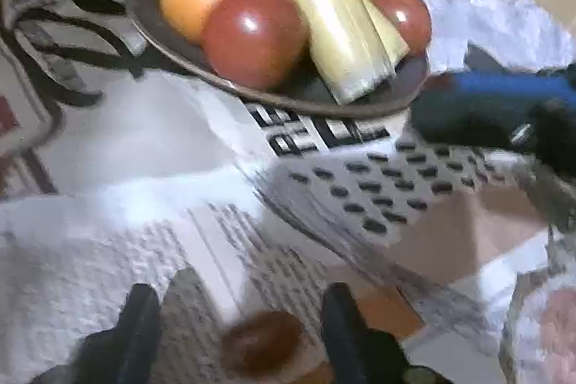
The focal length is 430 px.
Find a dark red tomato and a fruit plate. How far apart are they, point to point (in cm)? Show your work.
Dark red tomato: at (255, 32), depth ≈ 16.5 cm
Fruit plate: at (302, 92), depth ≈ 19.6 cm
Offset in the image plane ≈ 2.9 cm
Depth offset = 19.6 - 16.5 = 3.1 cm
Straight-line distance = √(offset in the image plane² + depth offset²) = √(2.9² + 3.1²) = 4.2 cm
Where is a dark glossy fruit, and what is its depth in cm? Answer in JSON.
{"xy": [259, 345], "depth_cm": 12.4}
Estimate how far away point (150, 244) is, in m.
0.152
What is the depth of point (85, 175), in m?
0.166
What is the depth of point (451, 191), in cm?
20.1
